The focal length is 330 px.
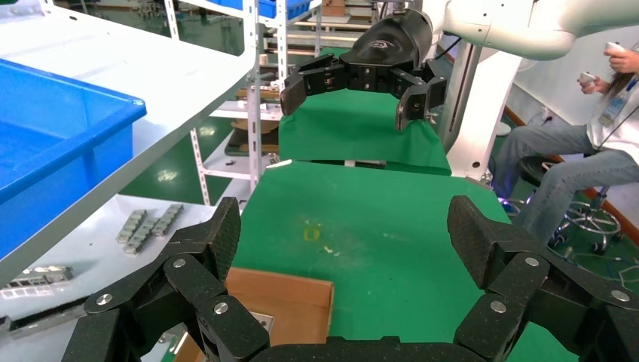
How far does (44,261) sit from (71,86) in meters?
0.592

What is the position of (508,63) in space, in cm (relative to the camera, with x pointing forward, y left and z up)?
(162.1, -93.7, 60.5)

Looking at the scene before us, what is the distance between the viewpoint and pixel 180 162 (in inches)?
97.44

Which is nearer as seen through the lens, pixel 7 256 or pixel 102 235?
pixel 7 256

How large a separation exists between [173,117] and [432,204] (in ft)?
1.924

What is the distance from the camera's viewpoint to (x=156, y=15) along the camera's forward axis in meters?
4.656

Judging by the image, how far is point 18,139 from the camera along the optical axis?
0.358m

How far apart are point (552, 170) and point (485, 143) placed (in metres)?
0.376

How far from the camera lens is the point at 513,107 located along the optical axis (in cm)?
354.4

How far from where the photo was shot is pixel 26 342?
1.889 ft

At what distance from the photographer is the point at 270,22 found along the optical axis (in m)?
1.295

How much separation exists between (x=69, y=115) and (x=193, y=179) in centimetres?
204.4

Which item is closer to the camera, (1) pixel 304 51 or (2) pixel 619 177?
(2) pixel 619 177

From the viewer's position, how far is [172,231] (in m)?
0.819

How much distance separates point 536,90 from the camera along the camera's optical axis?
3144 mm

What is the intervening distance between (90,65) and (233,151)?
1285 mm

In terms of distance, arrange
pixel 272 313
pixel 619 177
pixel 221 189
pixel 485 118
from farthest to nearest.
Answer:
pixel 221 189, pixel 485 118, pixel 619 177, pixel 272 313

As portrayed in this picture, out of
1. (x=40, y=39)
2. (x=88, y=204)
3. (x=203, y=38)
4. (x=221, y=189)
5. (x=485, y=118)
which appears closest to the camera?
(x=88, y=204)

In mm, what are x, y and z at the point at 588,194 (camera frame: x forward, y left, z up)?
(2379, -1962, -66)

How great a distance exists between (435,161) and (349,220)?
0.757 meters

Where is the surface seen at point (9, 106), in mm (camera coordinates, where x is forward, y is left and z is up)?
(370, 353, 89)

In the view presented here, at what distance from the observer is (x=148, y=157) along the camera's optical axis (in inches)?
14.77

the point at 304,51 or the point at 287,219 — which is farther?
the point at 304,51
